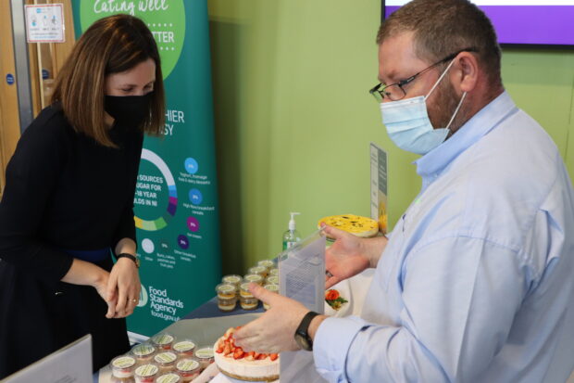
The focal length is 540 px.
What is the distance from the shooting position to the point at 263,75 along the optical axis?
302cm

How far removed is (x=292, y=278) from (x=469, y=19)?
0.66 m

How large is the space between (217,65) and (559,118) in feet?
5.91

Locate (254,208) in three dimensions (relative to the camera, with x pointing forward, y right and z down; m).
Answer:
(3.25, -0.20, 0.10)

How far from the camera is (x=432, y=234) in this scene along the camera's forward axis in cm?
93

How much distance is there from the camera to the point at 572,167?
2.43 meters

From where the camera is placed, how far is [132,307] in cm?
179

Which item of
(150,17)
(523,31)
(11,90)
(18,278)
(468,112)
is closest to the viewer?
(468,112)

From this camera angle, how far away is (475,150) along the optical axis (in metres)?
1.04

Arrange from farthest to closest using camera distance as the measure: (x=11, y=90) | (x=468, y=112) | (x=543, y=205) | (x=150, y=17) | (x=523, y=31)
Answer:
(x=11, y=90)
(x=150, y=17)
(x=523, y=31)
(x=468, y=112)
(x=543, y=205)

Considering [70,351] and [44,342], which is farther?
[44,342]

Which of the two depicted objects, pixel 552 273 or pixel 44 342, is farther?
pixel 44 342

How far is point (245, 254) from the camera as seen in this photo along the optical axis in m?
3.35

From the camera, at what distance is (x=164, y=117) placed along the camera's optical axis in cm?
204

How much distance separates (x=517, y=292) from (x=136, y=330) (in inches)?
113

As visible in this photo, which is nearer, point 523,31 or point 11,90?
point 523,31

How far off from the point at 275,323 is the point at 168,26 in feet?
7.05

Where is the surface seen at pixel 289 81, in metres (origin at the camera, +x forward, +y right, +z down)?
(2.96, 0.01, -0.60)

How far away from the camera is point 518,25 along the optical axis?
234cm

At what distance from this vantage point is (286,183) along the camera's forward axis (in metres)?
3.12

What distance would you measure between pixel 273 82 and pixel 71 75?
57.2 inches

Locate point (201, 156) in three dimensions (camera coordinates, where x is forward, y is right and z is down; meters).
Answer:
(2.96, -0.47, -0.19)

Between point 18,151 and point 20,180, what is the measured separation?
0.09 meters
